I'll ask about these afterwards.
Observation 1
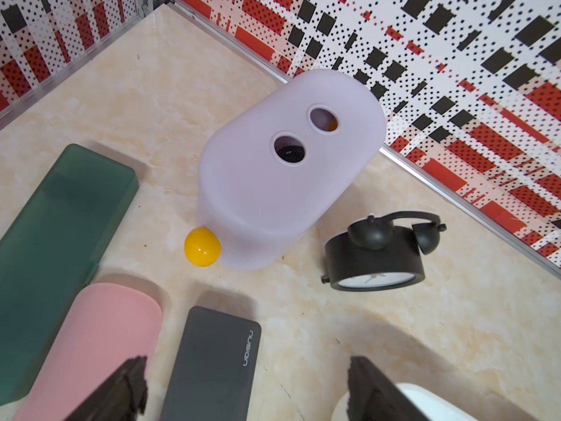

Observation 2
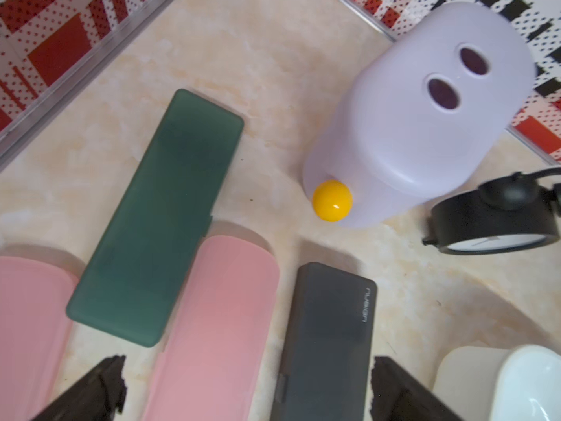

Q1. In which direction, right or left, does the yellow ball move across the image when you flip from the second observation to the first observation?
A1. left

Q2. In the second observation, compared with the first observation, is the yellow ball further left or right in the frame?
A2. right

